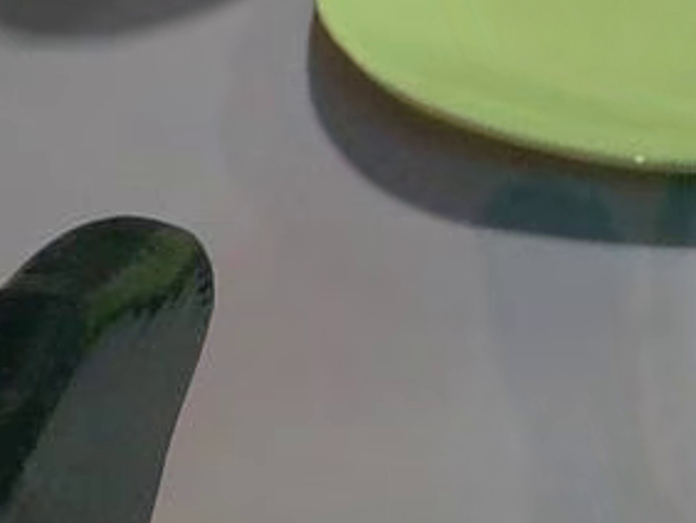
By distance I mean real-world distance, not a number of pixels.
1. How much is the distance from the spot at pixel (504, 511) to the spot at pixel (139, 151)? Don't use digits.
Eleven centimetres
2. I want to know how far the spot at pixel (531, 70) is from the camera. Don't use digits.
Eighteen centimetres
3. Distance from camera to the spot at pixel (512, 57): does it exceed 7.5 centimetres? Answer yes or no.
Yes
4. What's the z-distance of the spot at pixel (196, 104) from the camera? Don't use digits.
Twenty-two centimetres
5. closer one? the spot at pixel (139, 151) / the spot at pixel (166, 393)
The spot at pixel (166, 393)
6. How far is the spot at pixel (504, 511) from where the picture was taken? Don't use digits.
Fourteen centimetres
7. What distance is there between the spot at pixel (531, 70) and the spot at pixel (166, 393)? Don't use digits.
Eleven centimetres
